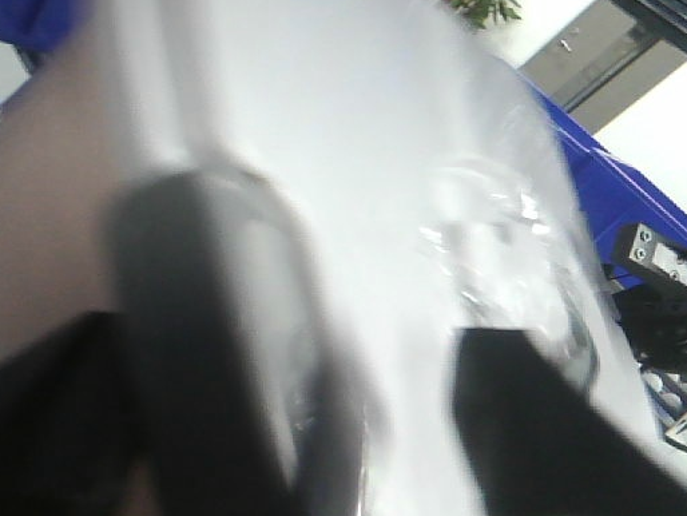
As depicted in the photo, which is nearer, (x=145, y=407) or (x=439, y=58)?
(x=145, y=407)

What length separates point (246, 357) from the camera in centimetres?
10.1

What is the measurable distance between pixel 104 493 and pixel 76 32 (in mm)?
79

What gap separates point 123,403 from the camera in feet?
0.323

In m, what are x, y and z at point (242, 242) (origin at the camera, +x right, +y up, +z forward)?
(-0.016, 0.002, 0.106)

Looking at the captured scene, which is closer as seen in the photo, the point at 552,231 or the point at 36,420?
the point at 36,420

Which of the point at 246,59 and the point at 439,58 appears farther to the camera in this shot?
the point at 439,58

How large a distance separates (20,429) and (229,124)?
58 mm

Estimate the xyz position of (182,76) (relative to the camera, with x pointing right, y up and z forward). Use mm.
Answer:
(-26, 30, 106)

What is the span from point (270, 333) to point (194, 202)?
2.4 centimetres

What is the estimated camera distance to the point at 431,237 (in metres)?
0.160

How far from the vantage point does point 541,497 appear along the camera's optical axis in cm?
8.7

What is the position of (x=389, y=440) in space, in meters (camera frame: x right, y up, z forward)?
(0.009, -0.035, 0.130)

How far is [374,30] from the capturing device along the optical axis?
166 mm

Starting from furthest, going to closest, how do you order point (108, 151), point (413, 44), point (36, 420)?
point (413, 44) > point (108, 151) > point (36, 420)

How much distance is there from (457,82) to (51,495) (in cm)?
16.5

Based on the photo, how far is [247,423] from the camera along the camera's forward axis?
9.8 centimetres

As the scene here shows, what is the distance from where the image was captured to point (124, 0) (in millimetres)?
104

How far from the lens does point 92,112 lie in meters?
0.115

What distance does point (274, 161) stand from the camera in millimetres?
119

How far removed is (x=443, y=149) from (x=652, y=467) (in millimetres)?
115

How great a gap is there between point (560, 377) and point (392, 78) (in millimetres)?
94

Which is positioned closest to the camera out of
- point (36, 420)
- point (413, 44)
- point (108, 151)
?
point (36, 420)
